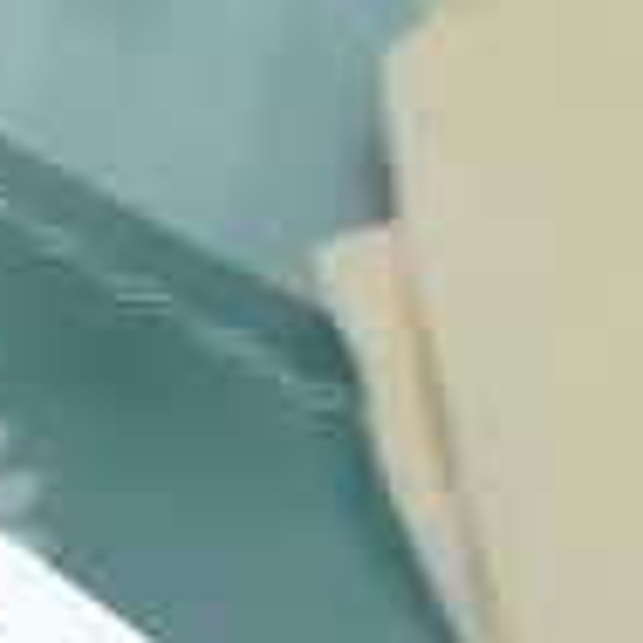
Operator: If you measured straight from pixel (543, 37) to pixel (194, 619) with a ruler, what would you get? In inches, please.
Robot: 7.5
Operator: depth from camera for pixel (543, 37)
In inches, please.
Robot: 14.4
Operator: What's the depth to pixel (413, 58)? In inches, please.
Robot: 15.1
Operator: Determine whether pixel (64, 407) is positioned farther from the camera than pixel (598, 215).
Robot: yes
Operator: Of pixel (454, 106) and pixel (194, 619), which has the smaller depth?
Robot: pixel (454, 106)
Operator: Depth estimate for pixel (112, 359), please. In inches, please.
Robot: 18.3
